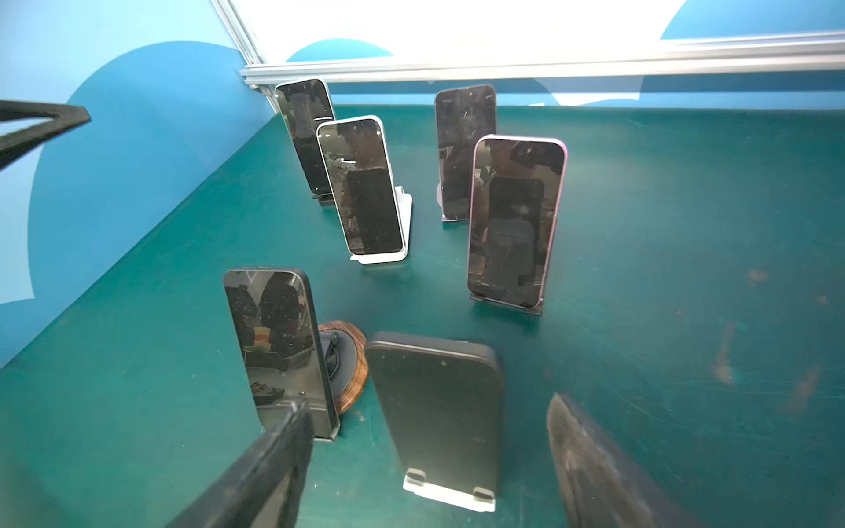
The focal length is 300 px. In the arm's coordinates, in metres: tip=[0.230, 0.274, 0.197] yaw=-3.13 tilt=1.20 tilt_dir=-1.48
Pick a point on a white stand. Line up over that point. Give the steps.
White stand: pixel (450, 496)
Going straight down, the gripper lands at: (463, 469)
Error right in the image ≈ -0.016 m
Error up in the image ≈ -0.011 m
Image right, in the arm's axes = (cos(yaw), sin(yaw)) = (cos(-3.13), sin(-3.13)) = (-1.000, -0.012)
Image up, in the arm's axes = (-sin(yaw), cos(yaw)) = (0.012, -1.000)
Move = error right · image right + error up · image up = -0.016 · (-1.000, -0.012) + (-0.011) · (0.012, -1.000) = (0.016, 0.011) m
New position = tip + move = (0.230, 0.274) + (0.016, 0.011) = (0.246, 0.285) m
Length of the move = √(0.016² + 0.011²) = 0.019 m
Lined up before moving (within 0.02 m)? 0.019 < 0.02, so yes
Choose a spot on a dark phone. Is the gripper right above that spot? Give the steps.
Dark phone: pixel (436, 430)
Going straight down, the gripper lands at: (463, 469)
Error right in the image ≈ -0.012 m
Error up in the image ≈ 0.015 m
Image right, in the arm's axes = (cos(yaw), sin(yaw)) = (cos(-3.13), sin(-3.13)) = (-1.000, -0.012)
Image up, in the arm's axes = (-sin(yaw), cos(yaw)) = (0.012, -1.000)
Move = error right · image right + error up · image up = -0.012 · (-1.000, -0.012) + 0.015 · (0.012, -1.000) = (0.012, -0.015) m
New position = tip + move = (0.230, 0.274) + (0.012, -0.015) = (0.242, 0.259) m
Length of the move = √(0.012² + (-0.015)²) = 0.019 m
Lined up (within 0.02 m)? 0.019 < 0.02, so yes
